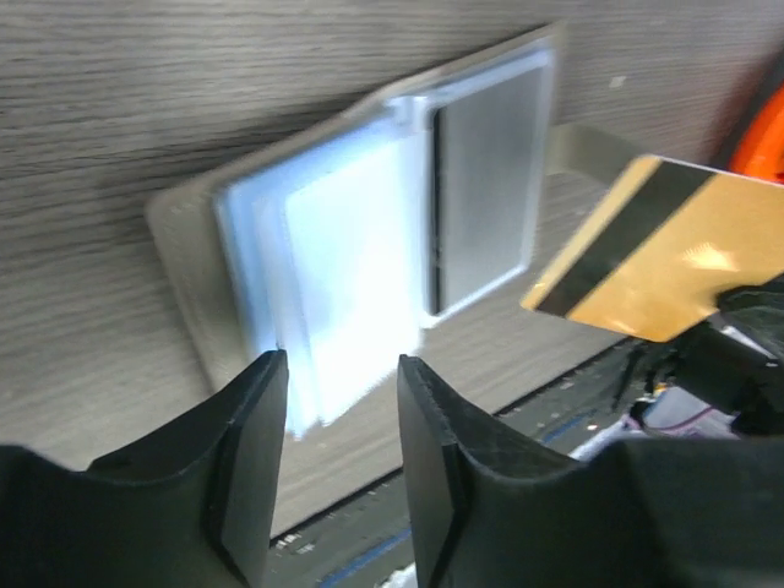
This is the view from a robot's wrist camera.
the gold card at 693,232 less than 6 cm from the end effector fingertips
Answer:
nope
